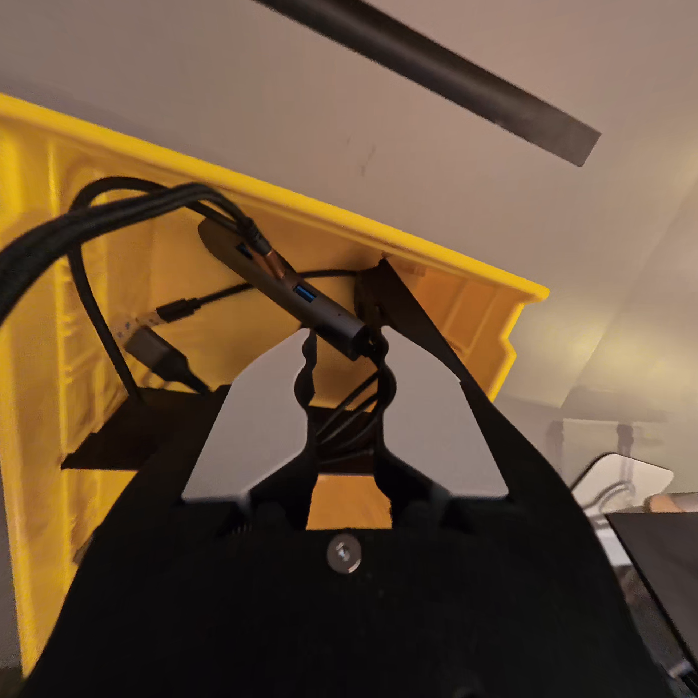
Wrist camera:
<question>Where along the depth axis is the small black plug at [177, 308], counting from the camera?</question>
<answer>18.6 centimetres</answer>
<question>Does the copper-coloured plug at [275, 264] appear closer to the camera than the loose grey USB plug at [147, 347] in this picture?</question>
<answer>Yes</answer>
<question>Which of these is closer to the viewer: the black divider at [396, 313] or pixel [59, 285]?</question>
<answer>Pixel [59, 285]</answer>
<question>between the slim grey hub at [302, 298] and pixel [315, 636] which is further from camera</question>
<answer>The slim grey hub at [302, 298]</answer>
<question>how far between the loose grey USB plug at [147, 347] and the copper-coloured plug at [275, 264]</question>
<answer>8.9 centimetres</answer>
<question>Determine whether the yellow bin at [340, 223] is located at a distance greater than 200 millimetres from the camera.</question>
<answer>No</answer>
